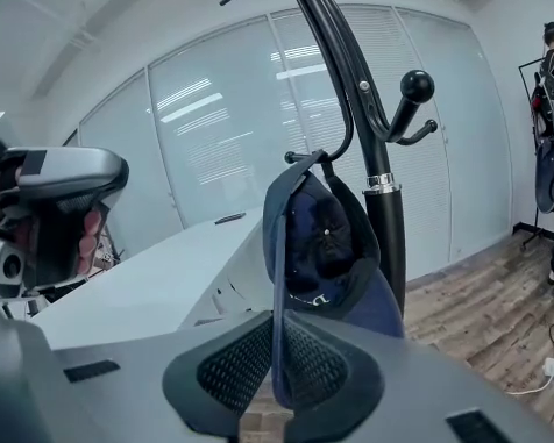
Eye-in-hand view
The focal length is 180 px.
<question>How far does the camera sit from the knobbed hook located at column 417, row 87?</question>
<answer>About 73 mm.</answer>
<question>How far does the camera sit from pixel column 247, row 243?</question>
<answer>About 456 mm.</answer>
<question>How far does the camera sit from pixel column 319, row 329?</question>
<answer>About 77 mm.</answer>
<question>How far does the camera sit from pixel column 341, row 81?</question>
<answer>About 187 mm.</answer>
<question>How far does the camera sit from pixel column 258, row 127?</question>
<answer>About 1077 mm.</answer>
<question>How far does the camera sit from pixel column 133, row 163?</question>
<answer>About 1179 mm.</answer>
